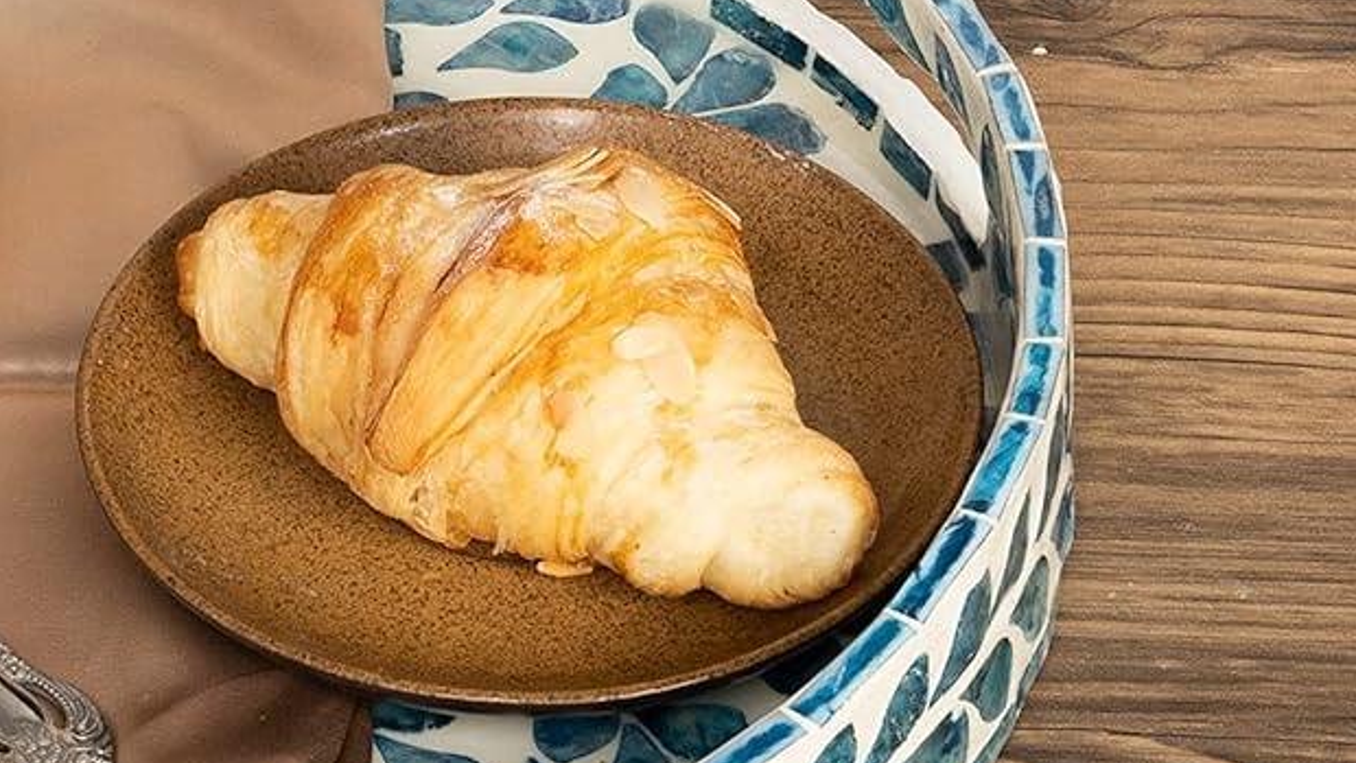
[request] How far away does the brown ceramic plate at (482, 602) sit from the point where this was shot? (in mm) Number only.
[reply] 959
[request] How far is the croissant at (536, 372) from where the picture was taken? (in mm) Number only.
[reply] 954
[request] Find the depth of the spot at (1335, 51). (in mm) Number only.
[reply] 1149
[request] What is the depth value of the spot at (665, 615)? (in mm) Number only.
[reply] 952
[request] does the camera sit more than 2000 mm from the spot at (1354, 156)
[reply] Nope.
